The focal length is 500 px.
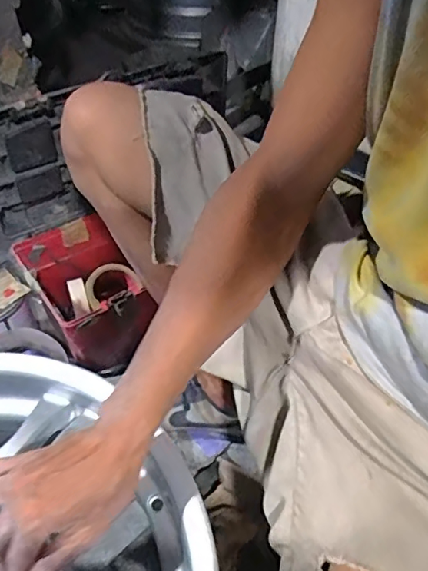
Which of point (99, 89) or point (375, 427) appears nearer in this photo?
point (375, 427)

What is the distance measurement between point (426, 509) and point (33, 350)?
580mm

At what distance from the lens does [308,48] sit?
1.033 ft

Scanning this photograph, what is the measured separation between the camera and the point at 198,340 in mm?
388

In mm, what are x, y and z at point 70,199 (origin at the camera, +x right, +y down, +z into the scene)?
(-229, -137, 786)

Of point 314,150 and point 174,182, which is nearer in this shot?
point 314,150

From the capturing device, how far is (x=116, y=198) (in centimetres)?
53.1

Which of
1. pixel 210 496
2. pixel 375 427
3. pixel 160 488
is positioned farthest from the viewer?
pixel 210 496

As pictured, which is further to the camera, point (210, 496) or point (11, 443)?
point (210, 496)

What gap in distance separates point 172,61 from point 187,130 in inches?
33.67

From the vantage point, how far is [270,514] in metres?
0.43

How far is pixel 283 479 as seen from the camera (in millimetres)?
421

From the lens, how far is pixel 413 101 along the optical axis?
0.849 ft

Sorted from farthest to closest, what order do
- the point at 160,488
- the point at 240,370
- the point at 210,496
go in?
the point at 210,496, the point at 240,370, the point at 160,488

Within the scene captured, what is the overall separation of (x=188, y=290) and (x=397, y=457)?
0.19 metres

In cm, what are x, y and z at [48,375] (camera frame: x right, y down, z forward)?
(-17.2, 9.3, 51.2)

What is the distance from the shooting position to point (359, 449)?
379 millimetres

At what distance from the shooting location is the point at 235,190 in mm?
391

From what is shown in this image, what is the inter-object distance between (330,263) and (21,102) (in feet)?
1.52

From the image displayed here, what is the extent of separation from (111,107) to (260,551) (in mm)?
519

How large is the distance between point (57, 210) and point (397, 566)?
65.8 centimetres

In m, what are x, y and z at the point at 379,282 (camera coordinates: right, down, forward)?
(0.122, -0.002, 0.367)

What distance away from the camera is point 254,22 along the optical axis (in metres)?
1.14
